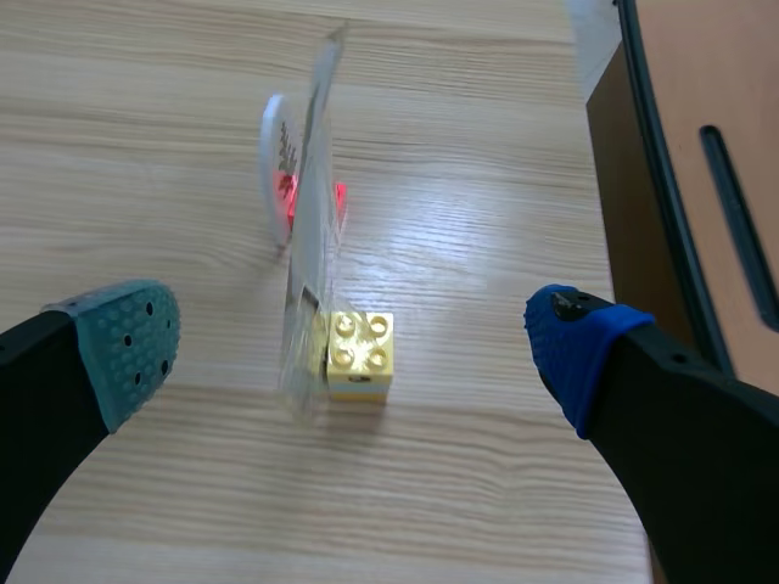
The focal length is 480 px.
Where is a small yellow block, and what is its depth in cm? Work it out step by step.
Position in the image: (360, 365)
Edges: (328, 355), (392, 358)
Size in pixels = sqrt((392 - 328)^2 + (358 - 355)^2) = 64 px
Actual size ≈ 3.3 cm
Distance = focal length * actual size / size in pixels = 480 * 3.3 / 64 = 24.8 cm
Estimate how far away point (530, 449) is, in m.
0.283
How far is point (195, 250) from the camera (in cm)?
31.8
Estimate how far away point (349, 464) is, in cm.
27.1
